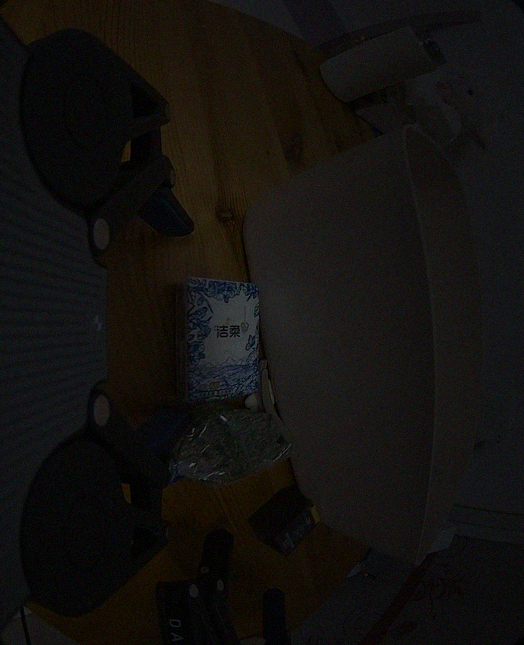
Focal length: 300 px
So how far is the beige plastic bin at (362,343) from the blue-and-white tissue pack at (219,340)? 72 millimeters
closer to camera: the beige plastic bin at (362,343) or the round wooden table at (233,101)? The beige plastic bin
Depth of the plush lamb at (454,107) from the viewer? 305 millimeters
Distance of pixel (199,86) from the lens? 168 millimeters
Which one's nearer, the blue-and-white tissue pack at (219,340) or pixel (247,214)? The blue-and-white tissue pack at (219,340)
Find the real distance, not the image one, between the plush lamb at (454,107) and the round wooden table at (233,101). 386 millimeters
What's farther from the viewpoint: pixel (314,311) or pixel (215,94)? Pixel (215,94)
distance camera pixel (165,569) 146 millimeters
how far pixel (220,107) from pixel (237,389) 199 millimeters
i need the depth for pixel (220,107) 182 millimeters
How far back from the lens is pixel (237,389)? 163 millimeters
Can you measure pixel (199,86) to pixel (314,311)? 184 millimeters
